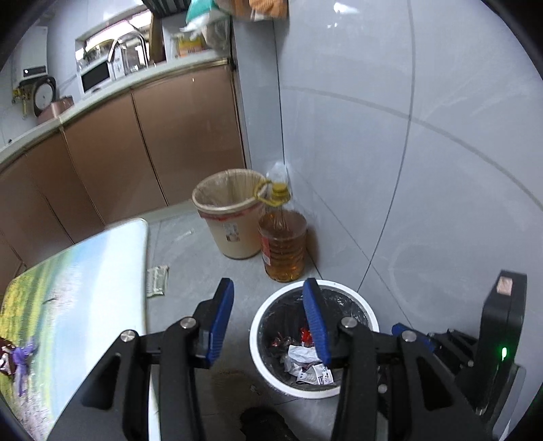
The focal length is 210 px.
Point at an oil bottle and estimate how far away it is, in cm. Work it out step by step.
Location: (283, 244)
Opposite edges: (259, 232), (307, 226)
Size in pixels = sqrt((307 - 259)**2 + (232 - 226)**2) = 48 px
Real size ~ 14.5 cm
Distance from the camera = focal length * real size / size in pixels = 210 * 14.5 / 48 = 63.4 cm
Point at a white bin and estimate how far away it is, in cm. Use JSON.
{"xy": [272, 305], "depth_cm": 40.3}
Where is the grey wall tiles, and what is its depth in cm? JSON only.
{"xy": [424, 170], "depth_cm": 21.5}
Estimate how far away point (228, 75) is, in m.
0.700
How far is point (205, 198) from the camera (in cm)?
76.2
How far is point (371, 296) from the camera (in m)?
0.420
